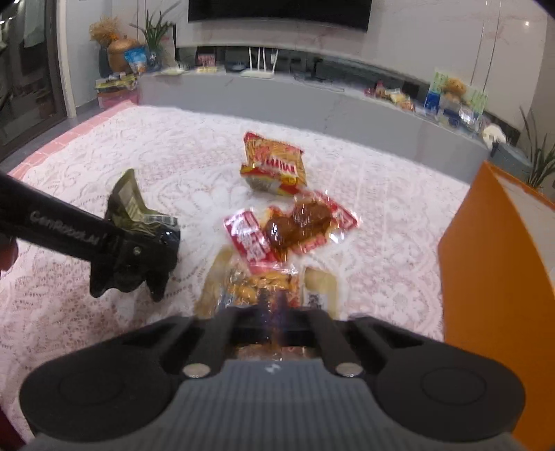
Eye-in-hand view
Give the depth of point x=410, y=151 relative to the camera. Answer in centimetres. Approx. 125.7 cm.
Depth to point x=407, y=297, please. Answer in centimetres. Approx. 20.8 cm.
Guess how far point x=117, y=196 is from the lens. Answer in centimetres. Approx. 15.9 cm.
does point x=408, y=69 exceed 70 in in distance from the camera No.
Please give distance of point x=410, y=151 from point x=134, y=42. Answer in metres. Approx. 2.231 m.
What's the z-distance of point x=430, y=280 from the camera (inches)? Approx. 8.8 in.
